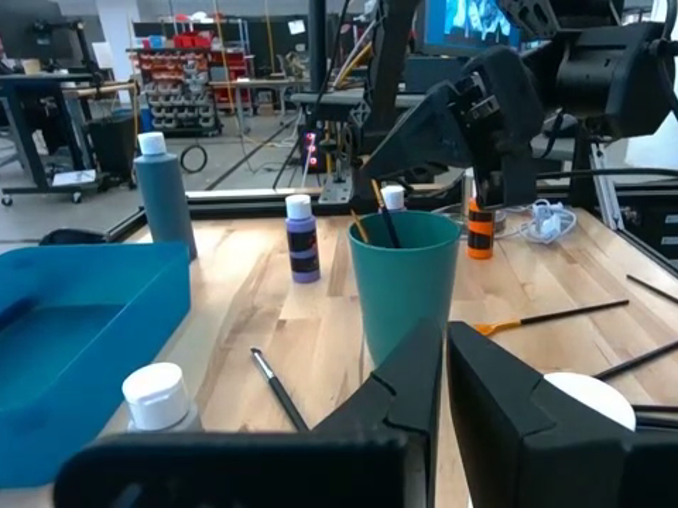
The remaining forward travel before the fingers are even with the cup is 199 millimeters.
The side offset from the fingertips to the cup works out to 8 millimeters left.
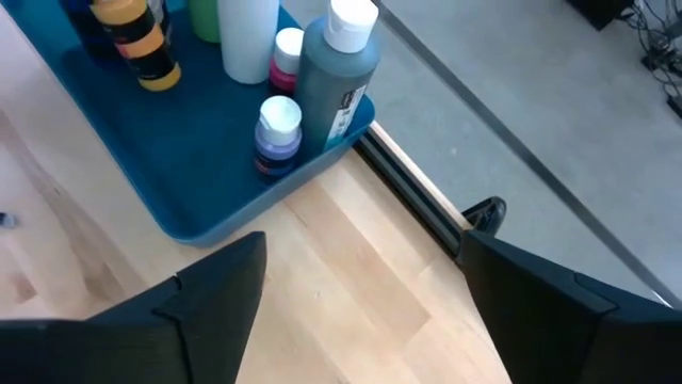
The remaining forward travel before the fingers are even with the small purple bottle at (278, 127) is 127 millimeters.
The side offset from the fingertips to the small purple bottle at (278, 127) works out to 50 millimeters left.
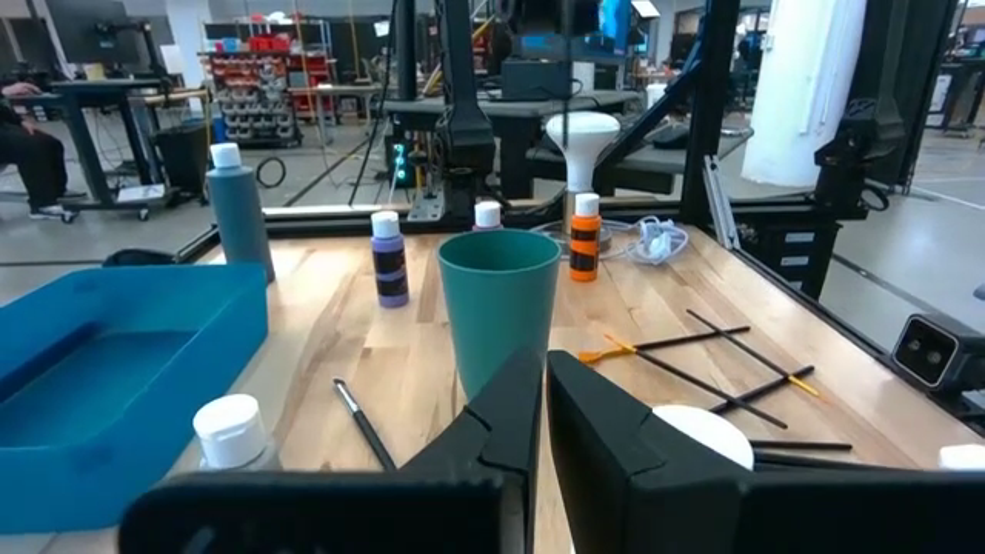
The remaining forward travel before the fingers are even with the cup is 201 millimeters.
The side offset from the fingertips to the cup works out to 15 millimeters left.
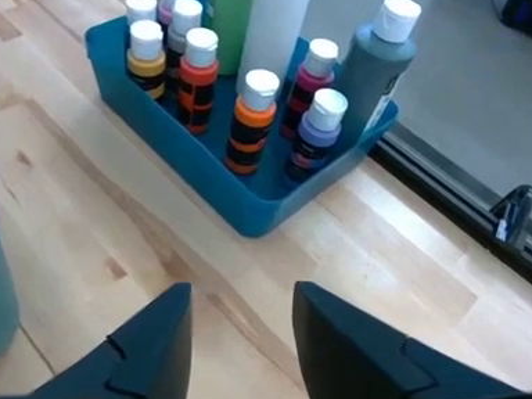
The remaining forward travel before the fingers are even with the pink bottle at (315, 76) is 327 millimeters.
The side offset from the fingertips to the pink bottle at (315, 76) works out to 82 millimeters right.
